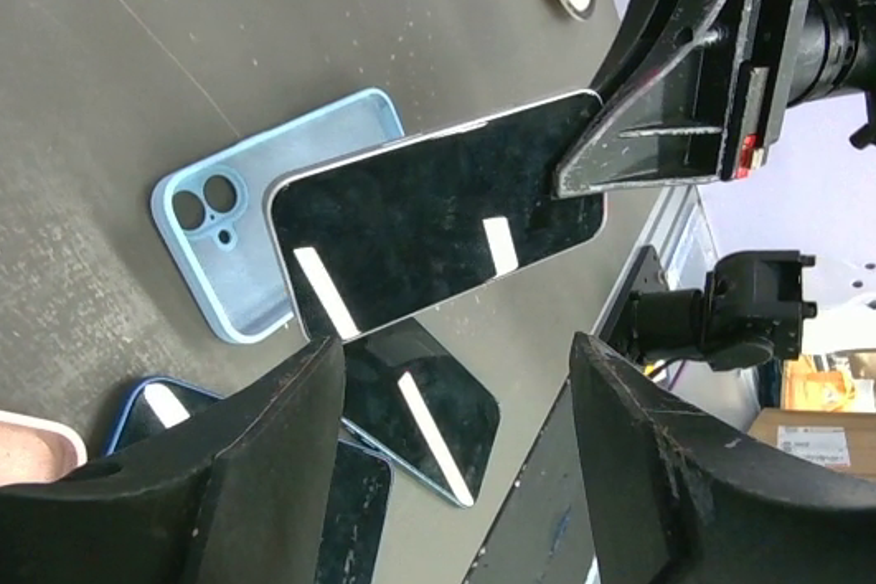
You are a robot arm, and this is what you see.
Q: Is the robot hand farther right than the phone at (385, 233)? (yes/no)
A: Yes
Q: The gripper won't move. Which way, right or left in this image, does the light blue case at (228, 259) have to travel to get in line with it?
A: Right
